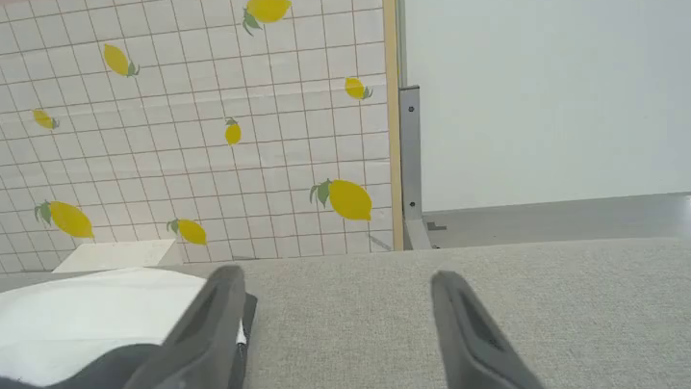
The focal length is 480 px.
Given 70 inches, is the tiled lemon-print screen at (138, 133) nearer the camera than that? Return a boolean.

True

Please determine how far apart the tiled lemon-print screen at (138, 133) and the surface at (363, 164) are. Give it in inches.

15.7 inches

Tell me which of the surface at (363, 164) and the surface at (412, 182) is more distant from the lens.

The surface at (412, 182)

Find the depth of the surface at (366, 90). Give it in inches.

30.8 inches

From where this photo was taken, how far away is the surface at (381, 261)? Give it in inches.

15.5 inches

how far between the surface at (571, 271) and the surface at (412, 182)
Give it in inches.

25.0 inches

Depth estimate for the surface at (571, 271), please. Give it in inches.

14.4 inches

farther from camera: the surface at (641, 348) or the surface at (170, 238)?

The surface at (170, 238)

